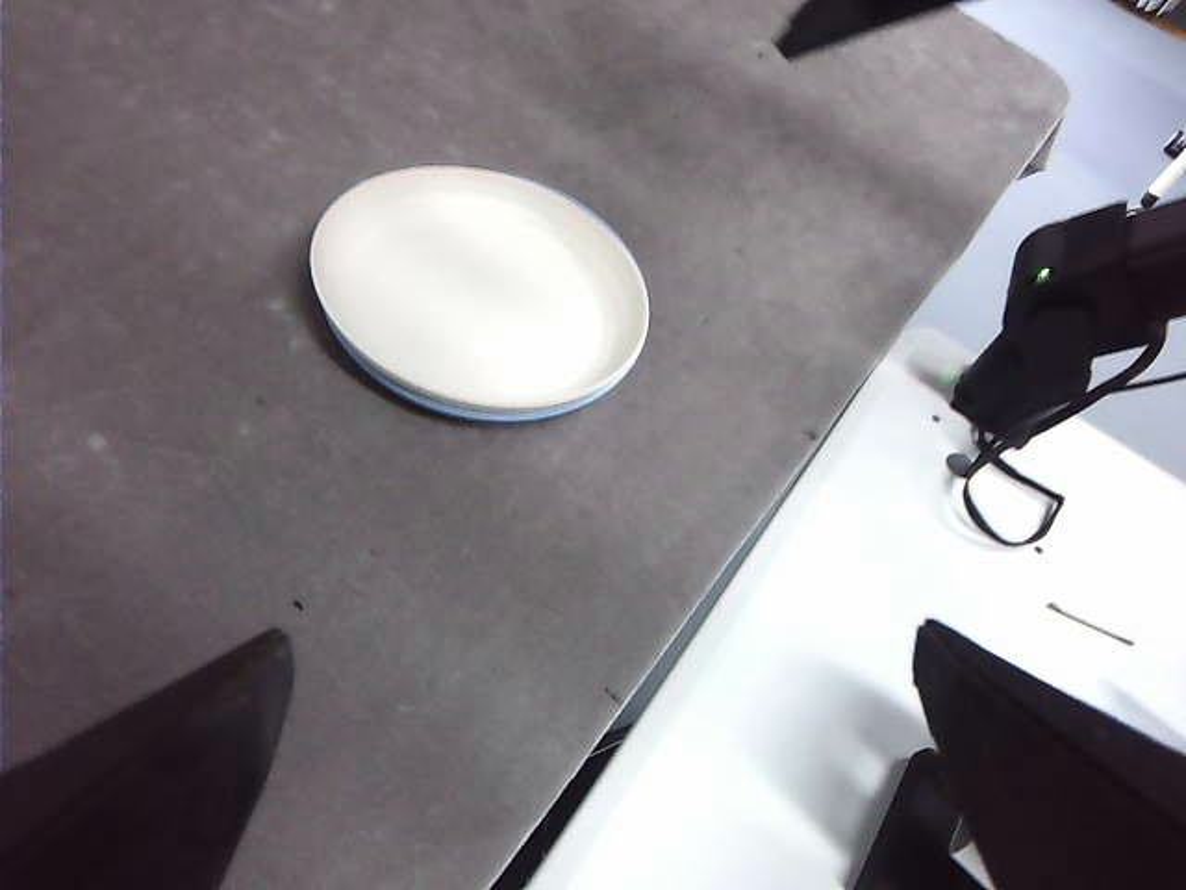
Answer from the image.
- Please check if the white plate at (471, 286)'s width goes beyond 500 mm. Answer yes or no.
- No.
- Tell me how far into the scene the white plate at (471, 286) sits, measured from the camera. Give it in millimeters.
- ~531 mm.
